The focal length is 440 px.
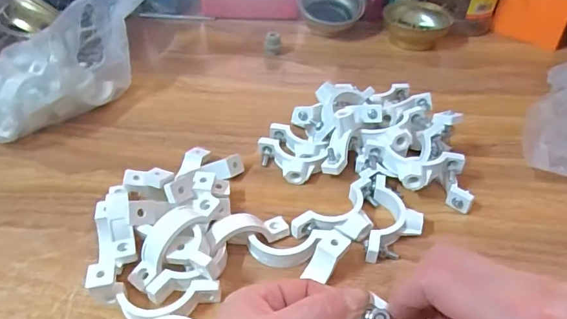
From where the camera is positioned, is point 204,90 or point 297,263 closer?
point 297,263

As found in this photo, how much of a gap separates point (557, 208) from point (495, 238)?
0.081 m

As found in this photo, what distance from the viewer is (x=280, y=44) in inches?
24.75

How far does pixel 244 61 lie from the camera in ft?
1.966

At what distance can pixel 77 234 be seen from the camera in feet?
1.227

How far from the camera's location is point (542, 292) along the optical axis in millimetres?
177

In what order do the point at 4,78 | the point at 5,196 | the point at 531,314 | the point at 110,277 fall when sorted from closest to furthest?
the point at 531,314 → the point at 110,277 → the point at 5,196 → the point at 4,78

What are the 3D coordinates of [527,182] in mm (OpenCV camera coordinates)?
(237, 22, 429)

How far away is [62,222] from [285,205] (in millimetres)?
195

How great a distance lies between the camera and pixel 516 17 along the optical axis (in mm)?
655

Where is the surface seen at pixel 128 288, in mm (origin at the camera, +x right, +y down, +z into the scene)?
(-117, 98, 333)

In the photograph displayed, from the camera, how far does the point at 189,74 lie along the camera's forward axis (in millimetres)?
575

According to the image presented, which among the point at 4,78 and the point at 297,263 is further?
the point at 4,78

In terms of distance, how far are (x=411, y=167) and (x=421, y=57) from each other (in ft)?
1.004

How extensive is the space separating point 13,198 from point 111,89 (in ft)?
0.569

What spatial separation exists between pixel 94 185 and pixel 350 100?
271 mm

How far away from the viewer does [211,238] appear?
346 millimetres

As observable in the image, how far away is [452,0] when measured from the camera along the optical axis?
2.272ft

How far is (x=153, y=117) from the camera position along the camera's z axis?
50.2 cm

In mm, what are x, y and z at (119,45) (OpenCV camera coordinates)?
(-190, -132, 511)

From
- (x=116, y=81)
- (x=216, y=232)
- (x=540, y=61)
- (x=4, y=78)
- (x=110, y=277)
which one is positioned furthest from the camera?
(x=540, y=61)

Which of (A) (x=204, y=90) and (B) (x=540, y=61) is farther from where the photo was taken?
(B) (x=540, y=61)

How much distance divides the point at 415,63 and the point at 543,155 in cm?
25.2
